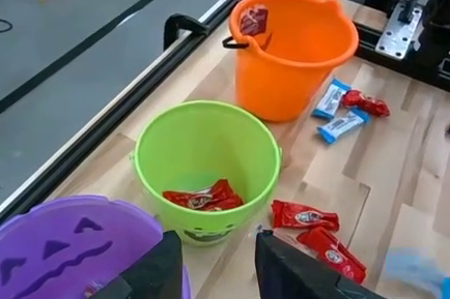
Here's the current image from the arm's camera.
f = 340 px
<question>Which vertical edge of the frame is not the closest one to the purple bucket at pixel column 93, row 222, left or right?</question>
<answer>right</answer>
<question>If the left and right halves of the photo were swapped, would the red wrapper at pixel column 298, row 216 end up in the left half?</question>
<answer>yes</answer>
